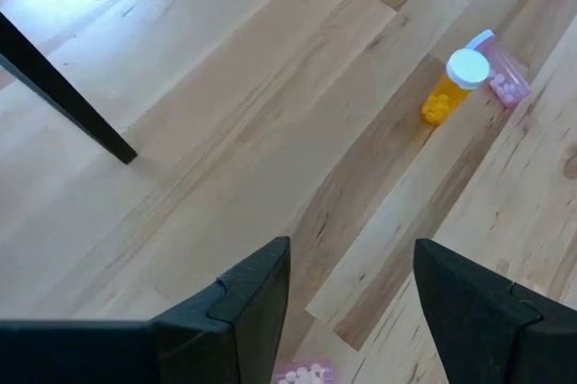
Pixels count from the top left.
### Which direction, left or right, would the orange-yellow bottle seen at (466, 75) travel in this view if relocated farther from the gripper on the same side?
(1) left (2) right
2

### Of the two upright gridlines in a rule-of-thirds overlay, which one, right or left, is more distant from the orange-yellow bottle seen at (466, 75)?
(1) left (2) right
1

